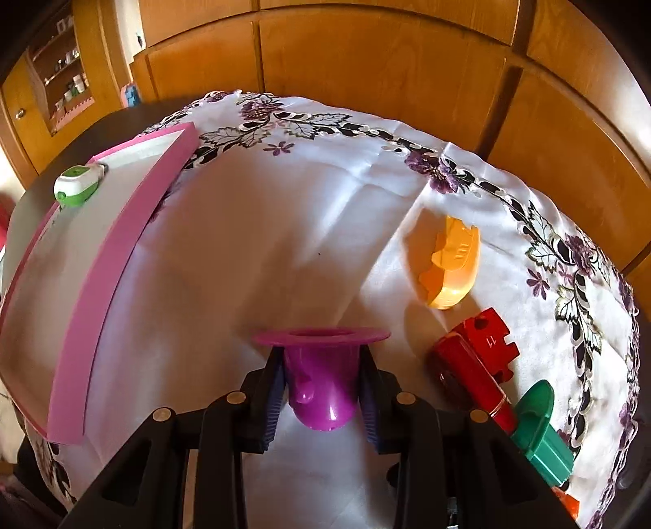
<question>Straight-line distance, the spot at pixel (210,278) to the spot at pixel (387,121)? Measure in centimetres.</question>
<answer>27.3 centimetres</answer>
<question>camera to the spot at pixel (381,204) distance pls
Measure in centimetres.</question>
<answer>Approximately 17.7 centimetres.</answer>
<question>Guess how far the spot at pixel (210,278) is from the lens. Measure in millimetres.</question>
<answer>142 millimetres.</answer>
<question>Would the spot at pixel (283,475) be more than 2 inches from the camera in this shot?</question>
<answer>Yes.</answer>
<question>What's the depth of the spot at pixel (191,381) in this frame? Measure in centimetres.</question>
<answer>11.2 centimetres, roughly.</answer>
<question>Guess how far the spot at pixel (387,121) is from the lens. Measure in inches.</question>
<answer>The depth is 10.0 inches.</answer>
